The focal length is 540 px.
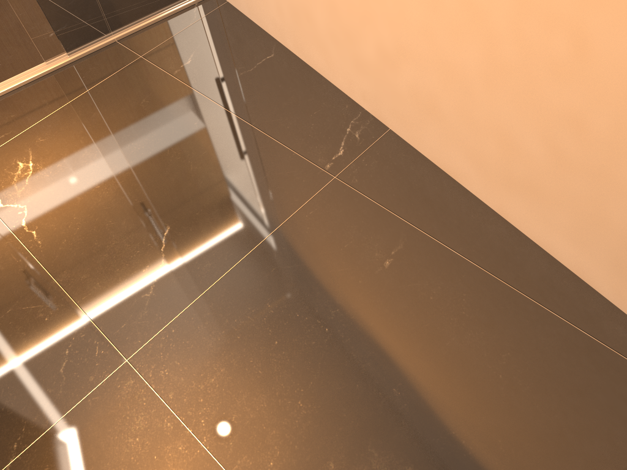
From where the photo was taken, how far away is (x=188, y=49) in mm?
2736

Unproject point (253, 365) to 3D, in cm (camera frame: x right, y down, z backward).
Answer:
(-19, 41, -169)

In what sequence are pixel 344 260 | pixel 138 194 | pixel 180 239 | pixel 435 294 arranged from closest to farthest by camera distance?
pixel 435 294 → pixel 344 260 → pixel 180 239 → pixel 138 194

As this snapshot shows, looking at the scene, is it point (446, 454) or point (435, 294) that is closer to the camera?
point (446, 454)

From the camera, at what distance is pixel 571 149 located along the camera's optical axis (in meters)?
1.47

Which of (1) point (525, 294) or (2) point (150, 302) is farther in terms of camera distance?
(2) point (150, 302)

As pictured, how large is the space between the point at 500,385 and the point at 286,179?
1.08 meters

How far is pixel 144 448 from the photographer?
1.58m

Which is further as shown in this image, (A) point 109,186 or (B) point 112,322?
(A) point 109,186

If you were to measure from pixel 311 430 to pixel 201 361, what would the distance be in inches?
16.4

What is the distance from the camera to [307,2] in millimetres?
2243

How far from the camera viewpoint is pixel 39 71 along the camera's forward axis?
9.05 feet

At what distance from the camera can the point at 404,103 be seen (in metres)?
2.04

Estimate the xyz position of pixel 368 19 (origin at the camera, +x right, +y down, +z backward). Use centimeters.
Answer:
(20, -77, -194)

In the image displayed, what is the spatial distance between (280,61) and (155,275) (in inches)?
48.9

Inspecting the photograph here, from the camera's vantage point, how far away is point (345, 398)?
1597 mm

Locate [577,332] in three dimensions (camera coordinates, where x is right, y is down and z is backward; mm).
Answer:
(795, 294, -1634)

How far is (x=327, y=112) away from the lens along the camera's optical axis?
7.68 ft

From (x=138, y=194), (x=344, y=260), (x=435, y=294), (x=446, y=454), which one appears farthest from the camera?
(x=138, y=194)

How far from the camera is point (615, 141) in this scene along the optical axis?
52.8 inches

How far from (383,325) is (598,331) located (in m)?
0.64

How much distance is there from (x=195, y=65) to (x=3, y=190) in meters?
1.04

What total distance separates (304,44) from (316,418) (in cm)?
166
